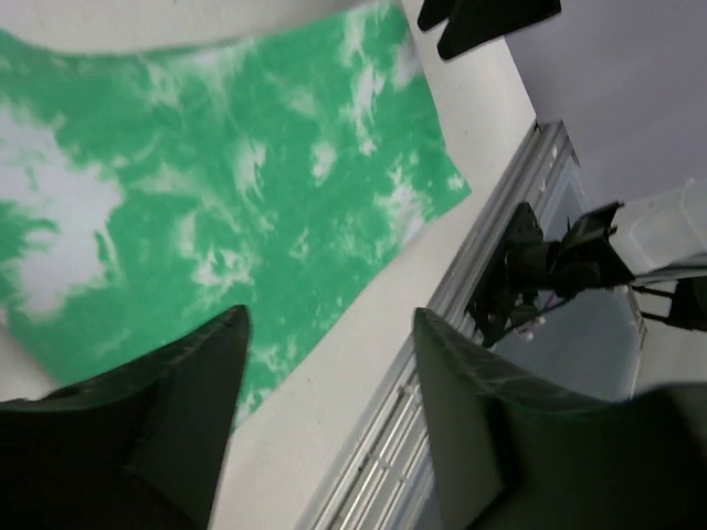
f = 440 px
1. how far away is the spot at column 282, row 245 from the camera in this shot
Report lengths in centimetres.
30.1 centimetres
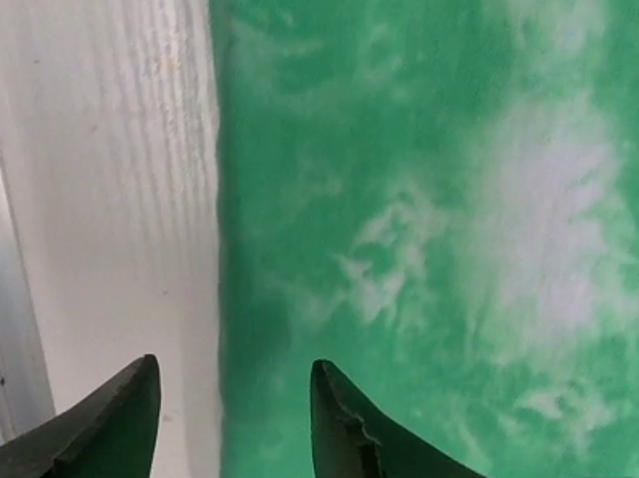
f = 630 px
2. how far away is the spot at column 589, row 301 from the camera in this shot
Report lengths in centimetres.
17.0 centimetres
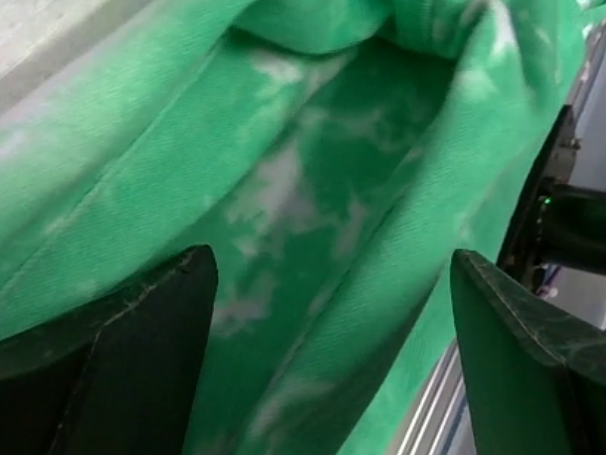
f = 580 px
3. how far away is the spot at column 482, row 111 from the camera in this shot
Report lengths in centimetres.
15.0 centimetres
